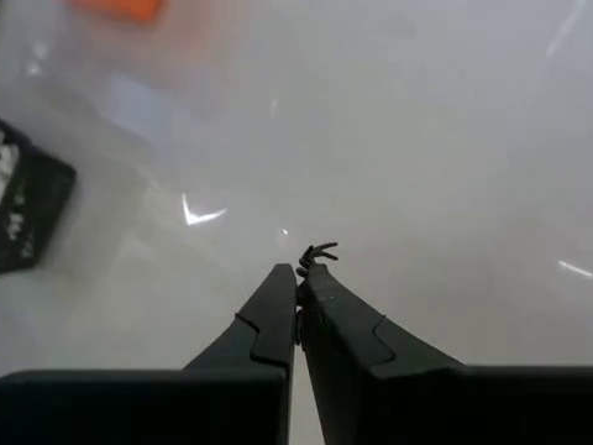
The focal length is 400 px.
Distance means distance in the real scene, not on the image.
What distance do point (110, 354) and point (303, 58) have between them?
0.223 metres

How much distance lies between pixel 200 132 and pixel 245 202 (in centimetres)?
6.0

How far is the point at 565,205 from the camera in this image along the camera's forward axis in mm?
176

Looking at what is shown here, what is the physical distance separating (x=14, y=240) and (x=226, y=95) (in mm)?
179

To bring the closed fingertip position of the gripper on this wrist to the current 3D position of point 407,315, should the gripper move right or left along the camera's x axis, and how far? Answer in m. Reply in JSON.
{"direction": "right", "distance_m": 0.049}

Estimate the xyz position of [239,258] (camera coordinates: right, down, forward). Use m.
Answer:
(-0.033, 0.021, 0.231)

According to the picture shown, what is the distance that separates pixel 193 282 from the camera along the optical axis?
0.789 ft

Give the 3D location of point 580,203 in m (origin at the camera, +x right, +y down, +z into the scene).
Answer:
(0.117, -0.008, 0.175)

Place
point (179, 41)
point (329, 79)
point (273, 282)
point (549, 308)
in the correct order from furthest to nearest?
1. point (179, 41)
2. point (329, 79)
3. point (549, 308)
4. point (273, 282)

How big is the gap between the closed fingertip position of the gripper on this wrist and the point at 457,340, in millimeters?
105

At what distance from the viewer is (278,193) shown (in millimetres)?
227

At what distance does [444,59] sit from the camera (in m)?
0.203

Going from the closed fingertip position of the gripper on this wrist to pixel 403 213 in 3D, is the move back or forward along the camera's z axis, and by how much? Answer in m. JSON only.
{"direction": "forward", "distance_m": 0.090}

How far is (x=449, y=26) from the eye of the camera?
205 millimetres

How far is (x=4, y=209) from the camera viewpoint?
9.77 inches

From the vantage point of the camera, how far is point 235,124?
246 mm

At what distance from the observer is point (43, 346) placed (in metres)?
0.284

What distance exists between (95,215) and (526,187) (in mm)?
267

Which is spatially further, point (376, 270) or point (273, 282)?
point (376, 270)

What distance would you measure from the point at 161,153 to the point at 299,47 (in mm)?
113

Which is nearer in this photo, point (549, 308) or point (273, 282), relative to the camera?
point (273, 282)

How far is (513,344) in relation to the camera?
6.88 inches

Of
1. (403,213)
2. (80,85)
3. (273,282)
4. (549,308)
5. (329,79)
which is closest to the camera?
(273,282)

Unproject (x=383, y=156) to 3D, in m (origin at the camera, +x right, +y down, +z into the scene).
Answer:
(0.044, -0.033, 0.207)

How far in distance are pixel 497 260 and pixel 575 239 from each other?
0.030 m

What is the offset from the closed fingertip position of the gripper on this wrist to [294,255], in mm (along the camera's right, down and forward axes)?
(-4, 0, 108)

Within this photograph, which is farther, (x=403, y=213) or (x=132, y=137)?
(x=132, y=137)
